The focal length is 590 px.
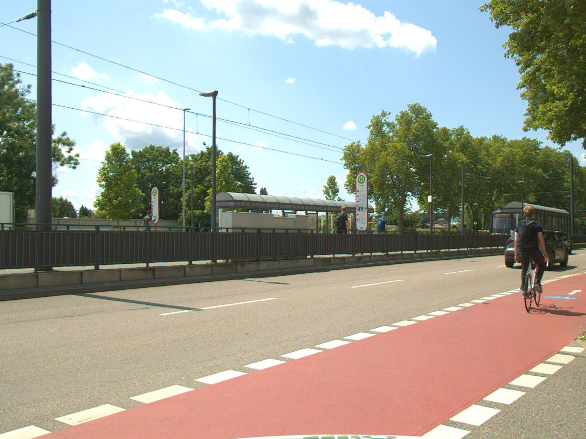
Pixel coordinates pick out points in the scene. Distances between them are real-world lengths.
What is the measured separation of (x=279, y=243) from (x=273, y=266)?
0.84 m

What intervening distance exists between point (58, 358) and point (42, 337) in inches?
48.7

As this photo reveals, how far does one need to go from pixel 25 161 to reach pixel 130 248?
47370 mm

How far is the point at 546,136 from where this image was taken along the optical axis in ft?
87.5

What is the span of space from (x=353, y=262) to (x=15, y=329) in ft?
49.2

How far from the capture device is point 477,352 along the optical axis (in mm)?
6973

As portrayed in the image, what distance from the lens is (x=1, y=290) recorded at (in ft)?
37.5

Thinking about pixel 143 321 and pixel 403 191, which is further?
pixel 403 191

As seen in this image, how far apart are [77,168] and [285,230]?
46054 mm

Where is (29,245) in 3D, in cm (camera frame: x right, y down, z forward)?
(-527, 50, 1209)

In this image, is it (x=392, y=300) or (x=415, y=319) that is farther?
(x=392, y=300)

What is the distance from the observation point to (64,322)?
8864 millimetres

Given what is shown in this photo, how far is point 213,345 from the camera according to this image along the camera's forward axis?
7420mm

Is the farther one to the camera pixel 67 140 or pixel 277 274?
pixel 67 140

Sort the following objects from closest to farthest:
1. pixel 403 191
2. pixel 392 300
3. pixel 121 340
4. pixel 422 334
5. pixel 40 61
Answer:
pixel 121 340 < pixel 422 334 < pixel 392 300 < pixel 40 61 < pixel 403 191

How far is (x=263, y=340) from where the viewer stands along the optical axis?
7.75 metres

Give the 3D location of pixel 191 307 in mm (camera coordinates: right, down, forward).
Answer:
(-1780, 1483, 10528)

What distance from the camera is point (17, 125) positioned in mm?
64632

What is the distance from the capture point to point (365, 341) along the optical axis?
7.68m

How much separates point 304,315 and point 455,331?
2.49 metres

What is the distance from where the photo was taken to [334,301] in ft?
38.1

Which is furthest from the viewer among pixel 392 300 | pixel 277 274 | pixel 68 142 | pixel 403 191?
pixel 403 191

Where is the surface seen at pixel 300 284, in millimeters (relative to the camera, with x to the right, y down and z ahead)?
(181, 1564, 14839)
